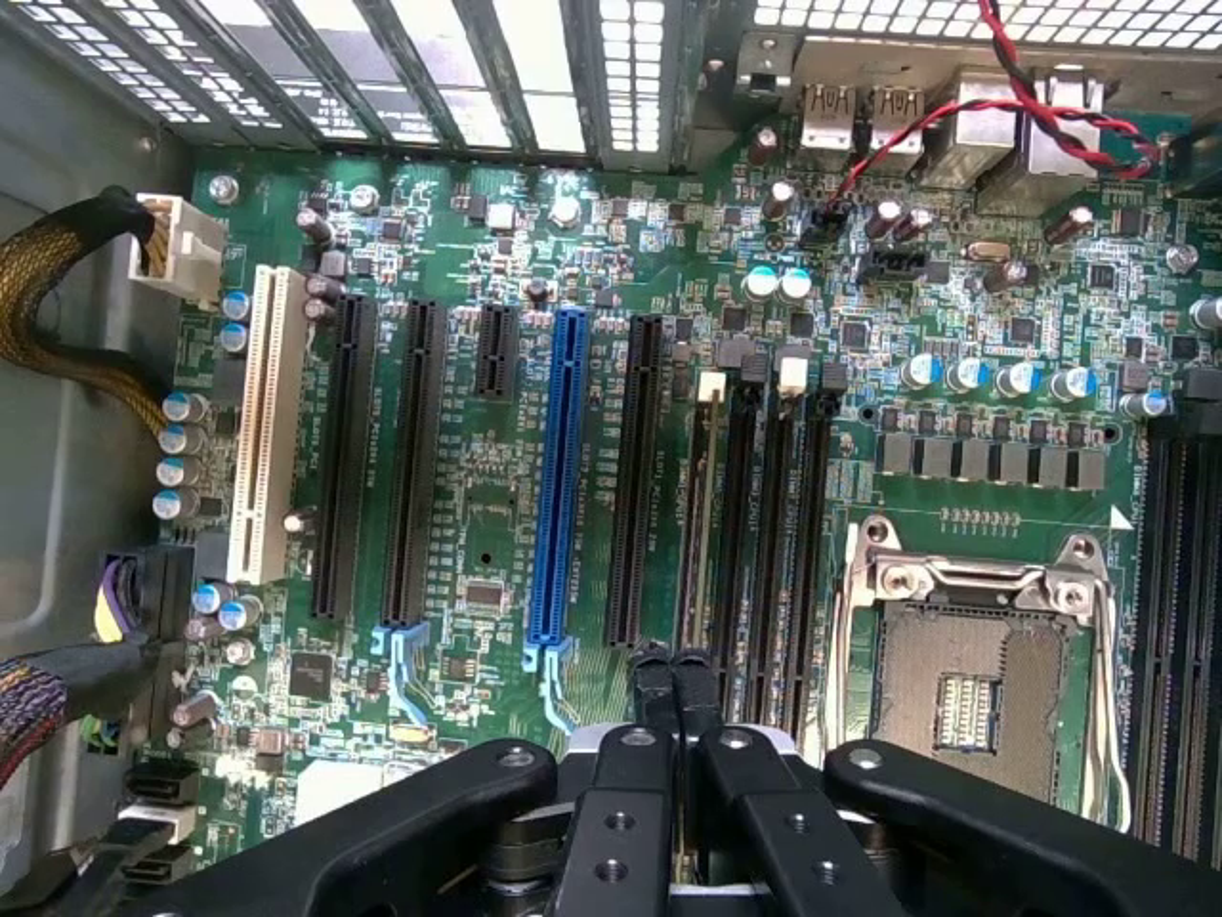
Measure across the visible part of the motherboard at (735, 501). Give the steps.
True size: about 27.1 cm
Edge pixels: (158, 507), (1141, 497)
Size in the image = sqrt((1141 - 158)^2 + (507 - 497)^2) = 983 px
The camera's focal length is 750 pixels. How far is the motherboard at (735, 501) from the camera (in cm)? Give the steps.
Distance = focal length * true size / size in the image = 750 * 27.1 / 983 = 20.7 cm
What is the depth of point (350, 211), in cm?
21.6
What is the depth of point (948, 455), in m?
0.200
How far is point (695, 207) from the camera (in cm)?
21.2
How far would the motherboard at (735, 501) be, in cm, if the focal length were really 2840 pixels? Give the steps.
Distance = focal length * true size / size in the image = 2840 * 27.1 / 983 = 78.3 cm
